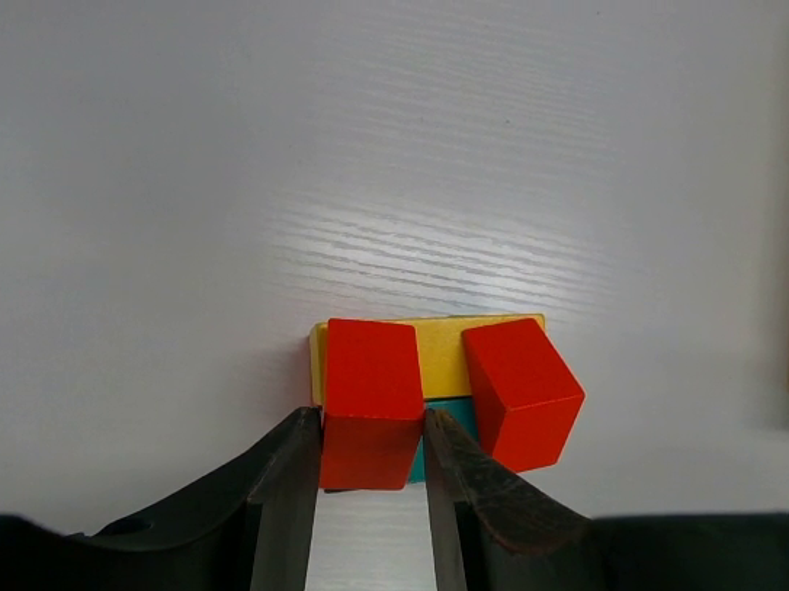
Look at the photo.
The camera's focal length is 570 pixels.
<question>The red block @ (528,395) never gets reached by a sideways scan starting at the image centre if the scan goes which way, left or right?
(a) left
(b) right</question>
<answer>a</answer>
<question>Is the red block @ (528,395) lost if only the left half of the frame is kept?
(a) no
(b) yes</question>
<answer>b</answer>
